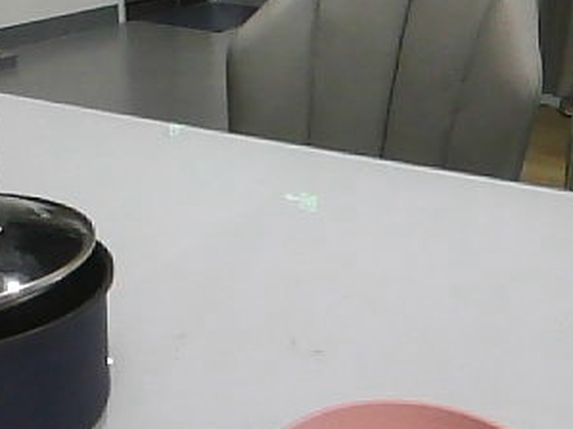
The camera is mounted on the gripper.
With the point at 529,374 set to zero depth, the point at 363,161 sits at 15.4 inches.
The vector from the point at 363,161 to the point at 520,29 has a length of 17.9 inches.
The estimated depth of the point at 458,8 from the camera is 54.6 inches.
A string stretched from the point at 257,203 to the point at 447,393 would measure 13.3 inches.
